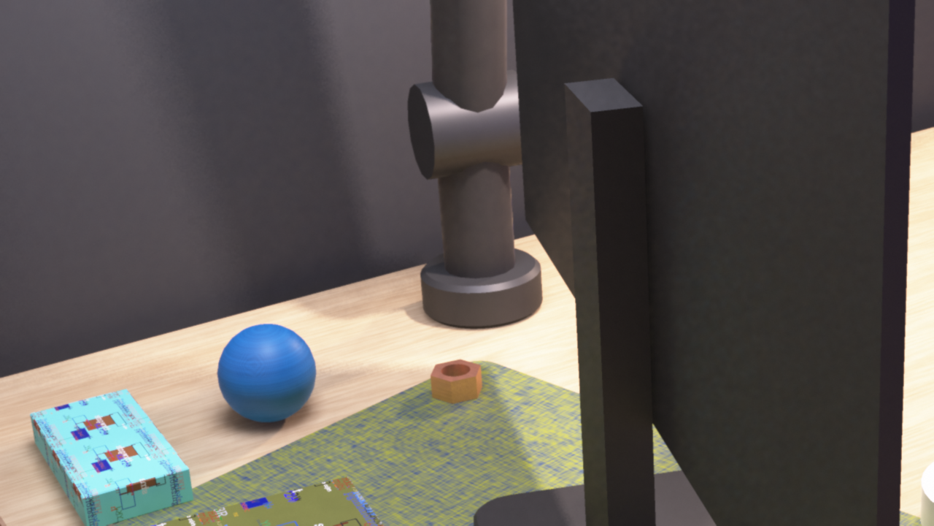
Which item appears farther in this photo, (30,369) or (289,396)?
(30,369)

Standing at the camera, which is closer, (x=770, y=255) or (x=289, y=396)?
(x=770, y=255)

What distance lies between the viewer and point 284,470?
1.05 meters

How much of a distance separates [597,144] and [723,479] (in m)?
0.17

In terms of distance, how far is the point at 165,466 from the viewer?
40.01 inches

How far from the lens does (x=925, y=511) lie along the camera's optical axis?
92.3cm

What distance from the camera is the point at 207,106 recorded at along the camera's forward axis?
1.27 meters

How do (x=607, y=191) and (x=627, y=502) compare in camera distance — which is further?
(x=627, y=502)

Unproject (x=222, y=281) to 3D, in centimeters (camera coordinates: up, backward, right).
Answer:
(-1.5, -132.4, -19.7)

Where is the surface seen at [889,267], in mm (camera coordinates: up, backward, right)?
(-1, -504, 130)

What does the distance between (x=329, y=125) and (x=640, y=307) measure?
0.58 m

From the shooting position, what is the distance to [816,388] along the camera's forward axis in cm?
57.8

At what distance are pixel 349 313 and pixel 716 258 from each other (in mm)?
640

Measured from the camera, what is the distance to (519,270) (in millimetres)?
1253

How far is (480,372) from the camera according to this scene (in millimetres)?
1139

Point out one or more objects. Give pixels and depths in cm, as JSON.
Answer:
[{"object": "box", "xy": [111, 459], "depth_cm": 103.0}]

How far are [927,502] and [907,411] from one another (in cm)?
15.5

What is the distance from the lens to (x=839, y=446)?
0.56 meters
